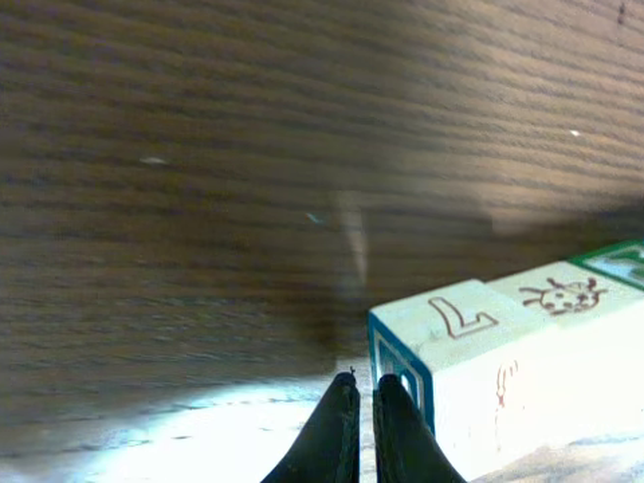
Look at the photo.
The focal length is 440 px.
Looking at this photo, what's the depth of the wooden table seen at (203, 160)? 83 mm
Let me know whether the ladybird block seen at (562, 295) is farther from the camera than 41 mm. (yes/no) yes
How far off is the surface at (509, 108) from whoever took this picture? 101 mm
